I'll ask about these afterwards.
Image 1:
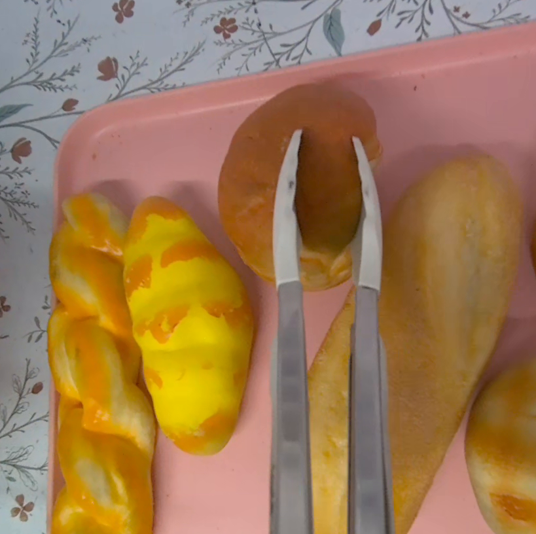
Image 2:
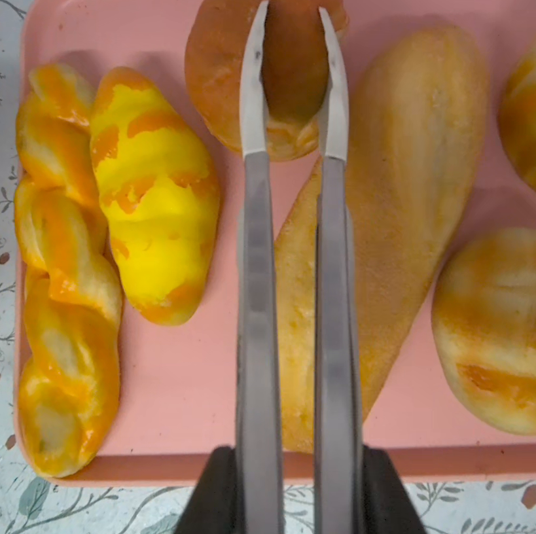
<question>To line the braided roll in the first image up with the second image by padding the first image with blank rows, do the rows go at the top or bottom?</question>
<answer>bottom</answer>
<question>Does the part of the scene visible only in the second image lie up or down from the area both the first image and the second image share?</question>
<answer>down</answer>
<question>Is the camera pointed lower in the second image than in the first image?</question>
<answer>yes</answer>
